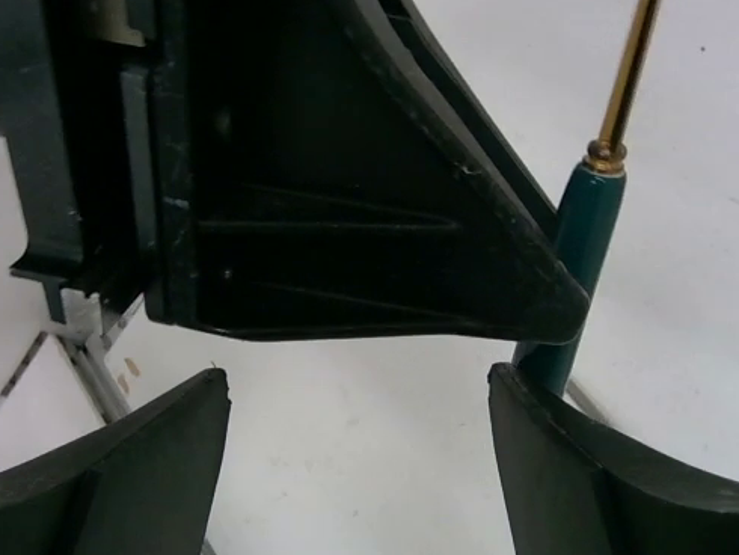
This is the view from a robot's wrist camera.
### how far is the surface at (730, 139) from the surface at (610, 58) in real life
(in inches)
4.1 inches.

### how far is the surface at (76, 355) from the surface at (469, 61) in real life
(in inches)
20.1 inches.

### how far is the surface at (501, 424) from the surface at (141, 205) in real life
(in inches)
3.5 inches.

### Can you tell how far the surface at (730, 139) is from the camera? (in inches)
13.9 inches.

